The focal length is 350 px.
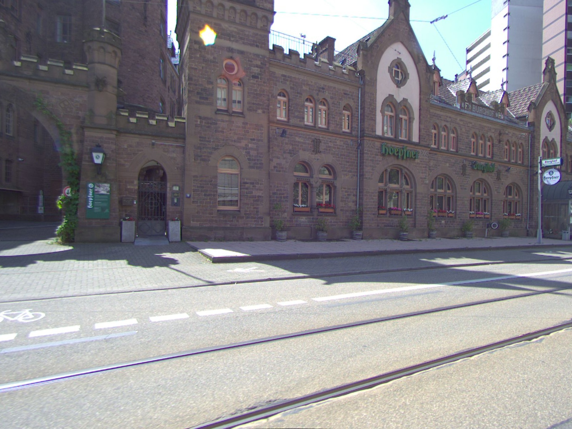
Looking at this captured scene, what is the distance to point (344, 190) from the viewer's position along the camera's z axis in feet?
60.1

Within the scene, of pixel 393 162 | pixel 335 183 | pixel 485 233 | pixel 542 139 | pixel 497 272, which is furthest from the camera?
pixel 542 139

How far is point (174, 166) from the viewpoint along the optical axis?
568 inches

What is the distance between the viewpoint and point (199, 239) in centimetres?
1398

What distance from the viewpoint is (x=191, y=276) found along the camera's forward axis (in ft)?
27.4

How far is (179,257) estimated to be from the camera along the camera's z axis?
10.5 m

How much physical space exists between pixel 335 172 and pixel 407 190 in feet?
17.0

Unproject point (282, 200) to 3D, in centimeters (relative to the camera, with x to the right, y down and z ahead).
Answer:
(-13, -61, 1645)

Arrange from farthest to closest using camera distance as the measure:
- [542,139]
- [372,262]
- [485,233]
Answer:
[542,139]
[485,233]
[372,262]

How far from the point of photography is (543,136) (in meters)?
27.7

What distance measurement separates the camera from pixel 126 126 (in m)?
13.8

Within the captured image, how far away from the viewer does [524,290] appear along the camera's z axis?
23.9 feet

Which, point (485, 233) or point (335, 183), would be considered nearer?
point (335, 183)

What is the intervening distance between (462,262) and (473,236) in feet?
33.0

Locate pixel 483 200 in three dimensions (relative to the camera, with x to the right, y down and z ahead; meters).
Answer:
(14.11, -0.97, 24.85)

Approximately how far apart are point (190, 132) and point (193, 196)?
8.20 ft

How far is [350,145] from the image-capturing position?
60.6 ft

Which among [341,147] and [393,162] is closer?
[341,147]

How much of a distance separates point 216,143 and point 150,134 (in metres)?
2.58

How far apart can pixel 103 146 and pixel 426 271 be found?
39.2ft

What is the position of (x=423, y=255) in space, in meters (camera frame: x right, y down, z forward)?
(5.34, 1.53, 13.57)

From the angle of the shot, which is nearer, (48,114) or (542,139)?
(48,114)

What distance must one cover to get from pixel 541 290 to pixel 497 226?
20.3 meters
